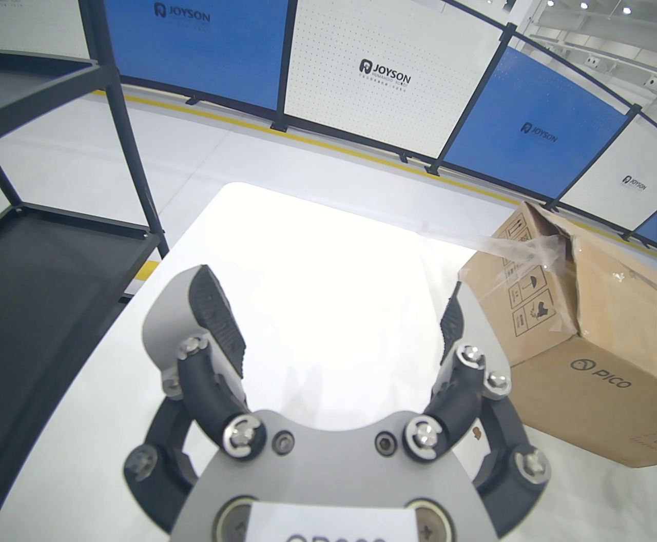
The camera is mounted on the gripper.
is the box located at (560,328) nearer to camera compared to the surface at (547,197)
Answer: Yes
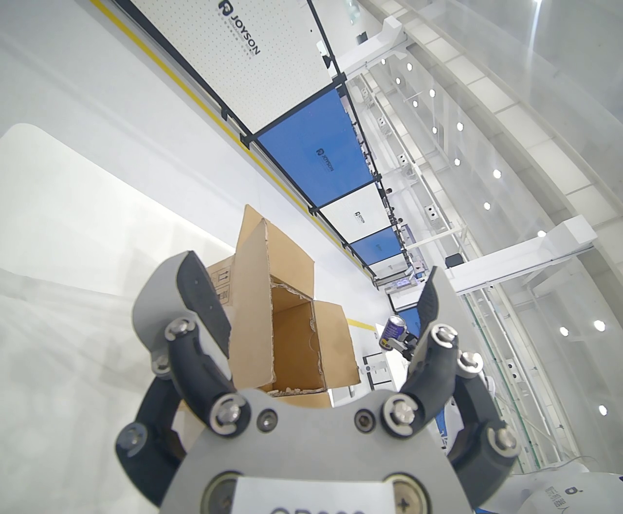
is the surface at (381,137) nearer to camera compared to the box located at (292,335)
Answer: No
